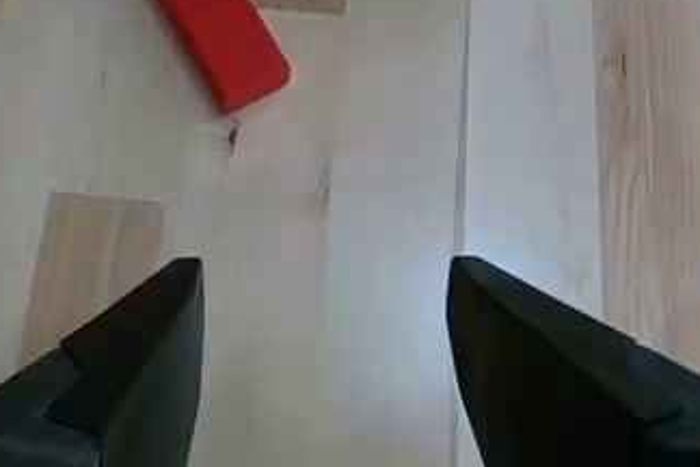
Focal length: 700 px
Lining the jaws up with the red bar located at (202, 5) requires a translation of 3 cm to the left and 3 cm up.
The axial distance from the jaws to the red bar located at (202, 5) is 14 cm.
